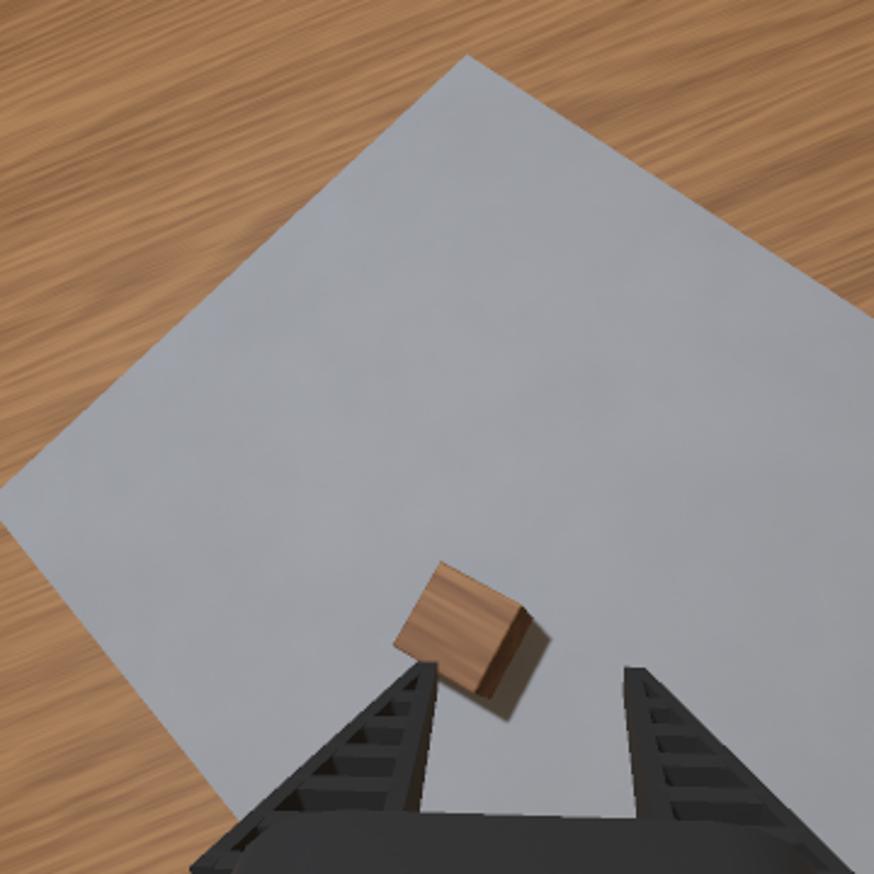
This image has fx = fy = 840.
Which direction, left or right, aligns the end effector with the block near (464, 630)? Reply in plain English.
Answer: The block near (464, 630) is positioned to the gripper's left.
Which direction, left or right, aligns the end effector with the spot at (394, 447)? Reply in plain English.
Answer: The spot at (394, 447) is positioned to the gripper's left.
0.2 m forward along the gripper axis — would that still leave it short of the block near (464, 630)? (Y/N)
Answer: N
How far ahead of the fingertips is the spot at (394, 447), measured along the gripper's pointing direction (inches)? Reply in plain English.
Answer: The along-axis distance from the fingertips to the spot at (394, 447) works out to 9.3 in.
